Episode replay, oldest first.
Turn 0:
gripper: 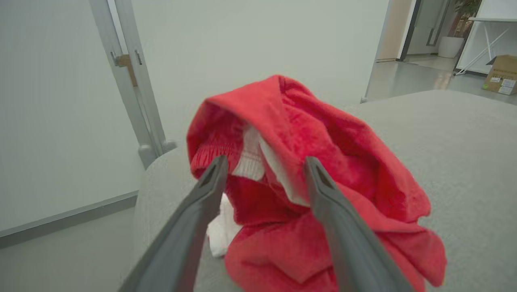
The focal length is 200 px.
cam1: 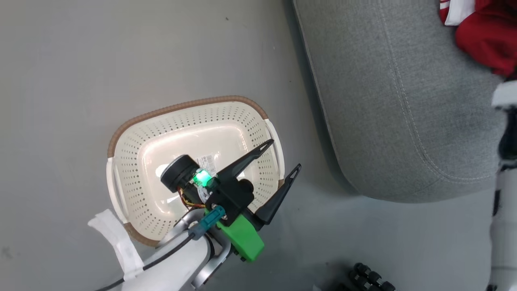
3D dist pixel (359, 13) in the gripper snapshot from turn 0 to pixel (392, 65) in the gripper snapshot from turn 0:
312.2 cm
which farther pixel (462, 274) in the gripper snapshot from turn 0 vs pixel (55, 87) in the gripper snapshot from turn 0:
pixel (55, 87) in the gripper snapshot from turn 0
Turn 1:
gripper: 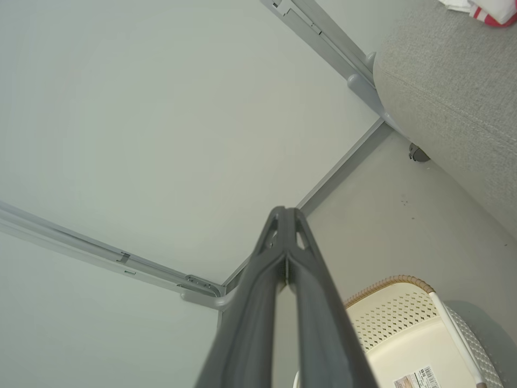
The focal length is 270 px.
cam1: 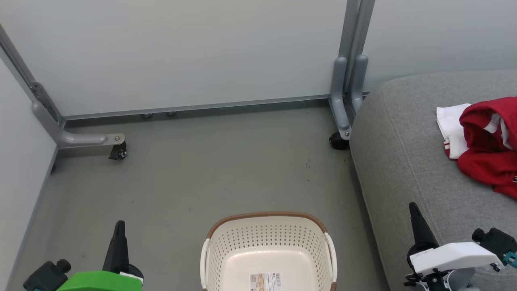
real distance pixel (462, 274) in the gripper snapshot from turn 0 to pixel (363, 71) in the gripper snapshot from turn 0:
92.5 cm
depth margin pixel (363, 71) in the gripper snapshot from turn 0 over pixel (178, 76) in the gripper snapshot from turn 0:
34.6 cm
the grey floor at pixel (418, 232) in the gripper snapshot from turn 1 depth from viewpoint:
57.4 cm
